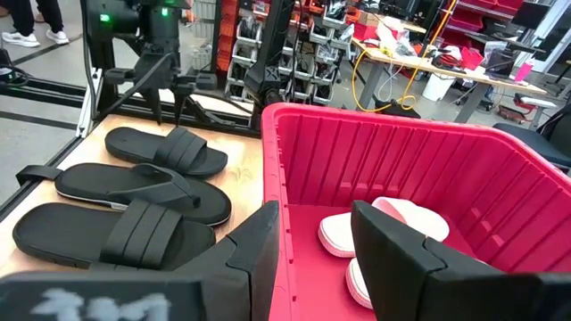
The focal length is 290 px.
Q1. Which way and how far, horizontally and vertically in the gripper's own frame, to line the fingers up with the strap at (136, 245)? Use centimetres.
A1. left: 20.3 cm, down: 17.2 cm

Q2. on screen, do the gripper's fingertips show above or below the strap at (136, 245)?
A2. above

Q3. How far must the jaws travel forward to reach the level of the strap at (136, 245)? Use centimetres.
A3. 20.9 cm

